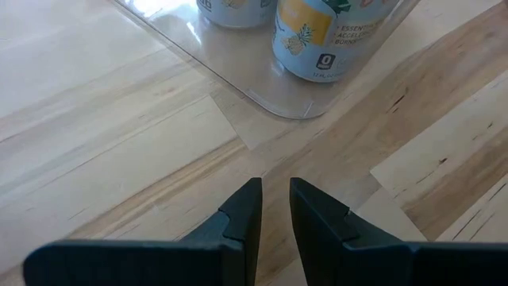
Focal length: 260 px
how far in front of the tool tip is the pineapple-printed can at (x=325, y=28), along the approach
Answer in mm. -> 29
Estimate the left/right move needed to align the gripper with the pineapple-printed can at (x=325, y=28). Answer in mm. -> right: 21
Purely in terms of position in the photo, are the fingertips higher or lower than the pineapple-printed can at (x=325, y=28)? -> lower
